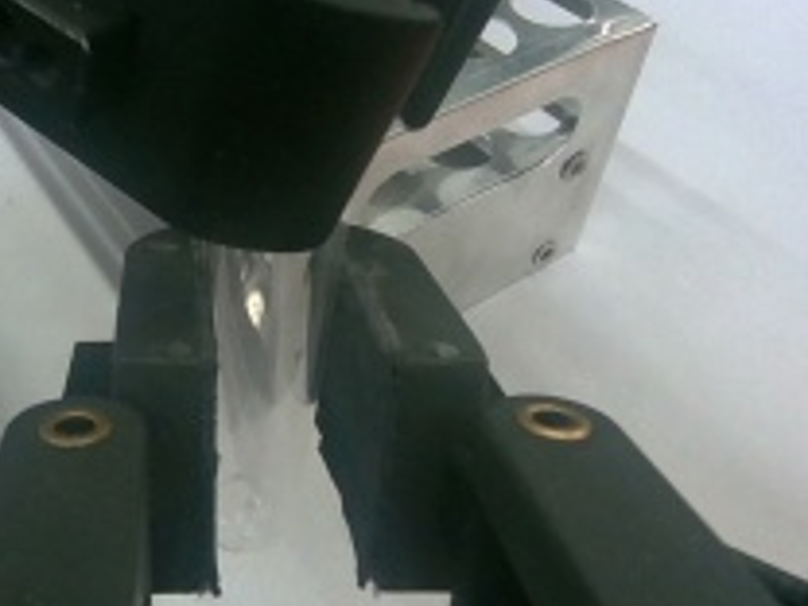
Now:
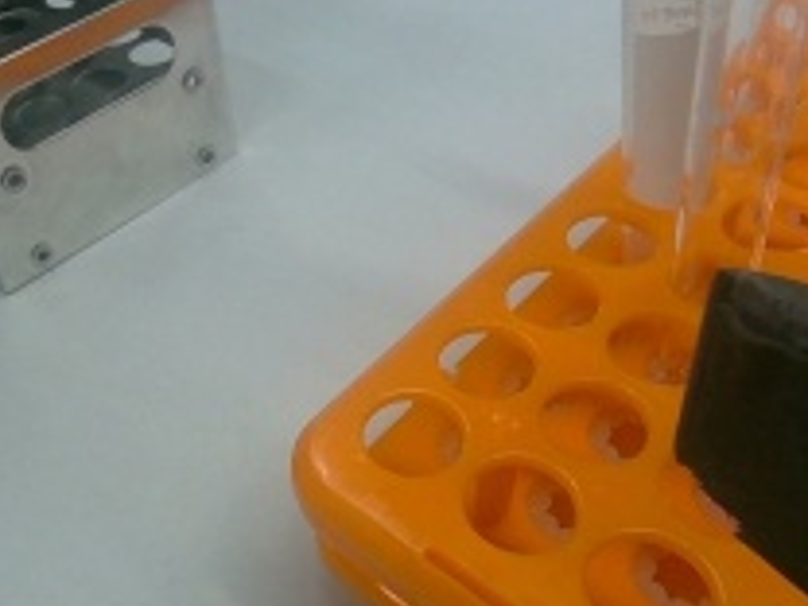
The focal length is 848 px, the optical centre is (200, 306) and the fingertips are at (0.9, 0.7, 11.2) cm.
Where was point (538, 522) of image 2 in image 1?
out of view
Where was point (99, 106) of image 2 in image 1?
[474, 193]
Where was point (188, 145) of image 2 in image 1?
[533, 240]
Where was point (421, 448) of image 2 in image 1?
out of view
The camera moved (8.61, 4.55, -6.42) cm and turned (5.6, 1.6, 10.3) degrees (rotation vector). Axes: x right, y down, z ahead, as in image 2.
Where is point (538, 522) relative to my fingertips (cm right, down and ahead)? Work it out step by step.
In image 1: out of view, so can't triangulate
Depth by eye ≈ 14.5 cm
Right of the camera = (x − centre x) × depth / focal length = (538 − 200) × 14.5 / 848 = 5.8 cm
Down from the camera = (y − centre y) × depth / focal length = (522 − 306) × 14.5 / 848 = 3.7 cm
From the fingertips = (right, down, depth) − fingertips = (5.8, 3.7, 14.5) − (0.9, 0.7, 11.2) = (4.9, 3.0, 3.3) cm
Is that point where the fingertips would close? no
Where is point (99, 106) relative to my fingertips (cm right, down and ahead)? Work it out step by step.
In image 1: (474, 193)
Lens distortion: small
Without the rotation = (474, 193) rotated by (-5.6, -1.6, -10.3) degrees = (429, 233)
Shift in x = 429 − 99 = 330 px
Pixels from centre = 429 − 200 = 229 px
Depth = (focal length × move right − pixels from centre × move ahead) / shift = (848 × 8.61 − 229 × (-6.42)) / 330 = (7301.28 − (-1470.18)) / 330 = 8771.46 / 330 = 26.6 cm
Right of the camera = (x − centre x) × depth / focal length = (99 − 200) × 26.6 / 848 = -3.2 cm
Down from the camera = (y − centre y) × depth / focal length = (106 − 306) × 26.6 / 848 = -6.3 cm
From the fingertips = (right, down, depth) − fingertips = (-3.2, -6.3, 26.6) − (0.9, 0.7, 11.2) = (-4.1, -7.0, 15.4) cm
Is that point where the fingertips would close? no
